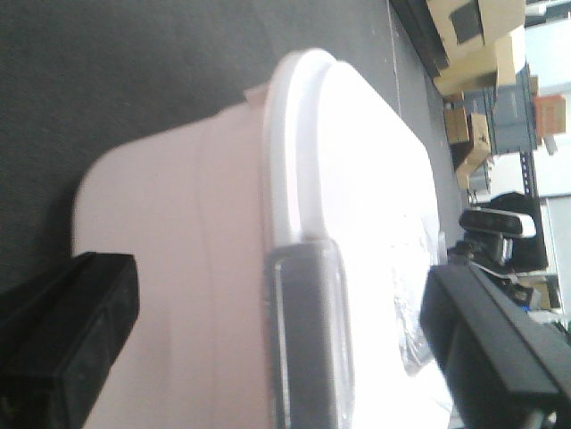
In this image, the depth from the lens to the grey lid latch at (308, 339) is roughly 0.124m.
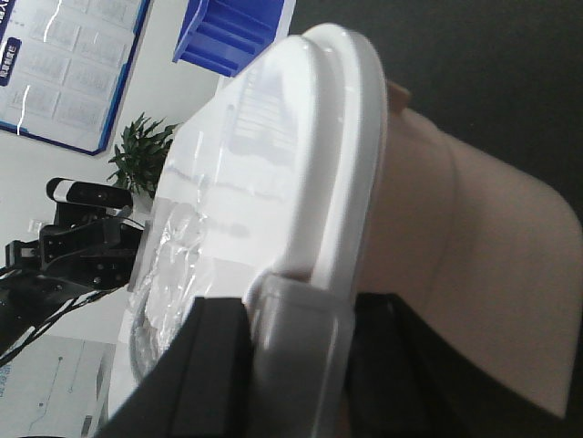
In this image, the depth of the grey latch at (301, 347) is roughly 0.088m.
